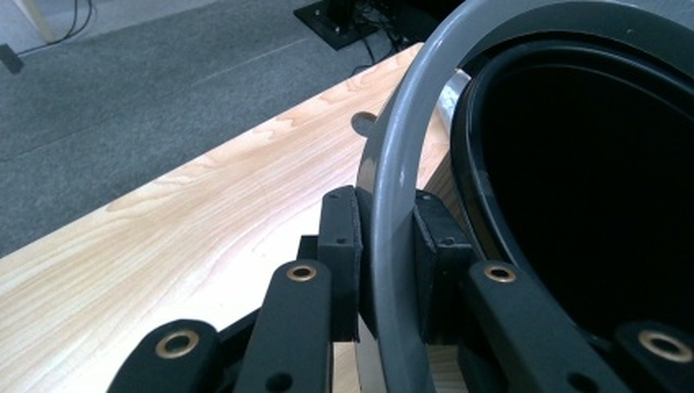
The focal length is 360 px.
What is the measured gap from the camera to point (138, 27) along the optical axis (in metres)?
1.416

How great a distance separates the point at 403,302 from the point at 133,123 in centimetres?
135.8

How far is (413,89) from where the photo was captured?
0.095m

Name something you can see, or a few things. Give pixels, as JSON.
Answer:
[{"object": "ring", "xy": [393, 164]}]

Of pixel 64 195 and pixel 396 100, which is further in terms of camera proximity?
pixel 64 195

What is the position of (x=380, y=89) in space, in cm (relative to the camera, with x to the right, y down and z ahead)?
(5.5, -17.4, 57.8)

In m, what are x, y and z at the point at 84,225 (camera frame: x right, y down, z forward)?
(-0.278, 0.030, 0.373)

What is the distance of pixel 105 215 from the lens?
15.07 inches

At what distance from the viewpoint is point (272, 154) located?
469mm

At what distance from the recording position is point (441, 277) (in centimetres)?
7.5

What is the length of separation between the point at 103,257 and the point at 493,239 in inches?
14.88

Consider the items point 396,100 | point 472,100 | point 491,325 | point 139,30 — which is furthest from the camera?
point 139,30

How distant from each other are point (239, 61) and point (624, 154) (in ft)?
4.732

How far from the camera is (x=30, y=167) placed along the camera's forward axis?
3.426ft

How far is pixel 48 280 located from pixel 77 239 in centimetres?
4.5

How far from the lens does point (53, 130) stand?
1.118m

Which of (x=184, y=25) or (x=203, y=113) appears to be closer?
(x=203, y=113)

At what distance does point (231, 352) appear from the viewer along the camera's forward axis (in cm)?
6.5
